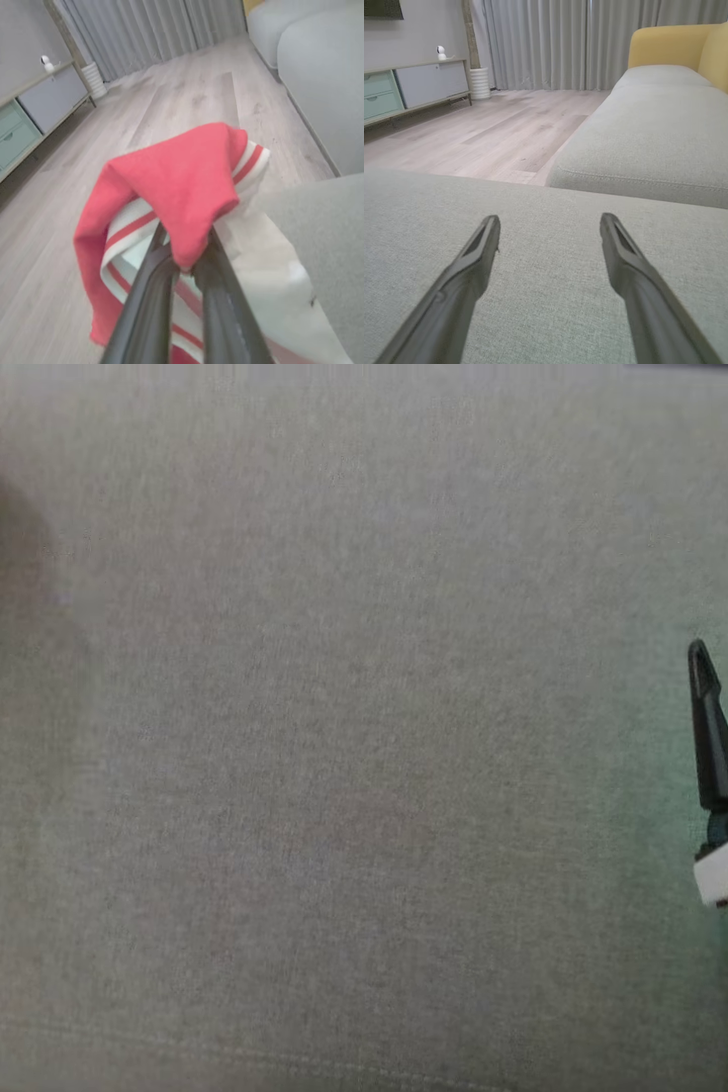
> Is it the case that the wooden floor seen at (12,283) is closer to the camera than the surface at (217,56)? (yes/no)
yes
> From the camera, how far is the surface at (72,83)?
2411 millimeters
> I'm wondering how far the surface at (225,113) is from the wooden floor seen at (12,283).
1379 millimeters
